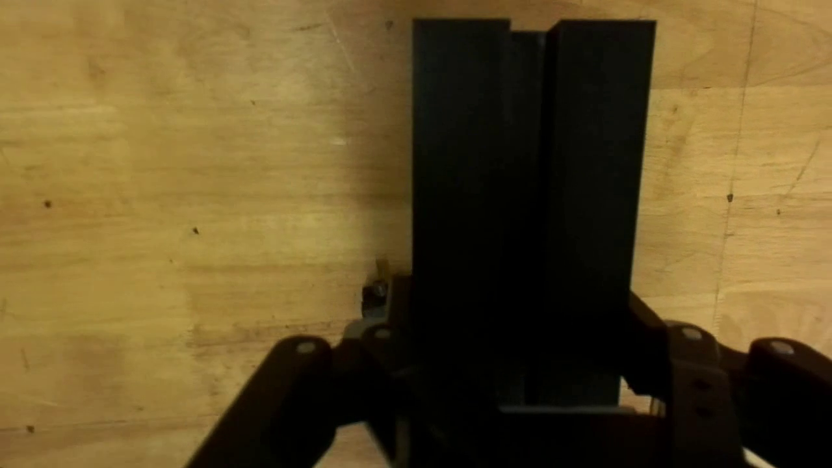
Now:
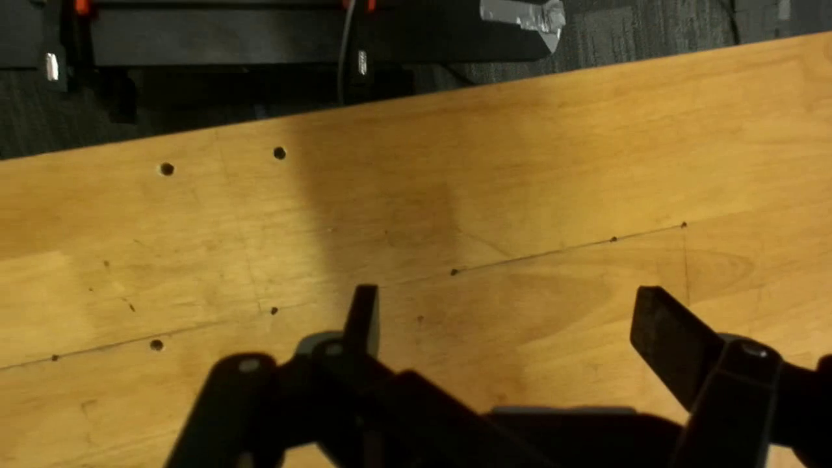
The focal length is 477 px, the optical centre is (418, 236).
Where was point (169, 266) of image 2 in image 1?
out of view
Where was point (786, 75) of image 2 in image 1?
out of view
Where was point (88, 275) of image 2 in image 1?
out of view
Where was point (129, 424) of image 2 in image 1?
[4, 84]
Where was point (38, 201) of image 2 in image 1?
out of view
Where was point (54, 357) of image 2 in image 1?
out of view
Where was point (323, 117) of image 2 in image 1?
out of view
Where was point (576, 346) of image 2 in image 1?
hidden
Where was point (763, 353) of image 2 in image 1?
on the gripper
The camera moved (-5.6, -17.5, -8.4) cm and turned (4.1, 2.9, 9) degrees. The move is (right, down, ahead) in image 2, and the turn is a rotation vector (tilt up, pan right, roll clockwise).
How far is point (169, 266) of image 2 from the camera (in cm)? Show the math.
In image 1: out of view, so can't triangulate
Estimated depth ≈ 35.4 cm
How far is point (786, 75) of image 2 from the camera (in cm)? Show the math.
In image 1: out of view, so can't triangulate
Estimated depth ≈ 42.1 cm
